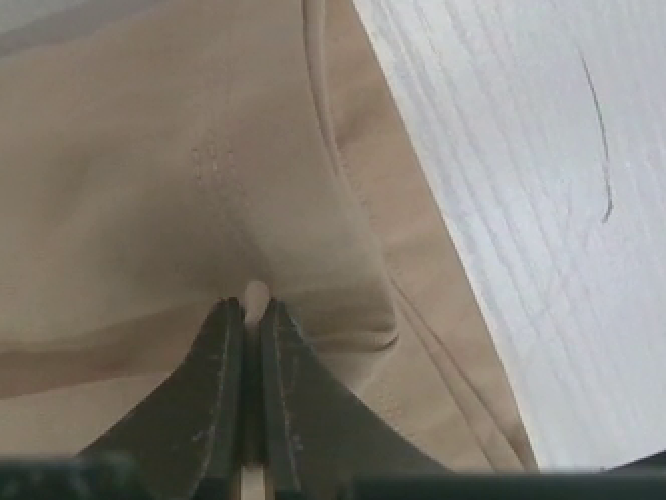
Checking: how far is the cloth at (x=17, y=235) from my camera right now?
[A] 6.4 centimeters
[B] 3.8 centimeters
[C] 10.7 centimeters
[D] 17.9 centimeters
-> [D]
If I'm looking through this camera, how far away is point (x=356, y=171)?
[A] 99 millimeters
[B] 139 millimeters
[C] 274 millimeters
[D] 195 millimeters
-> [D]
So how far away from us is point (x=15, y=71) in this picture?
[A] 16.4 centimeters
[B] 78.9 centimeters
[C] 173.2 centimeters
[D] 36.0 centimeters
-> [A]
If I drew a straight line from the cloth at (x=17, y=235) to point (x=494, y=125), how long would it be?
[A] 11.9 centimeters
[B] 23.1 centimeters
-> [A]
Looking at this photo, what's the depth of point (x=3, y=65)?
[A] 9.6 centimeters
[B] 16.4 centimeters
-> [B]
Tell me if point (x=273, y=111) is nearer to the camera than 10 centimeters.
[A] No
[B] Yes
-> [A]
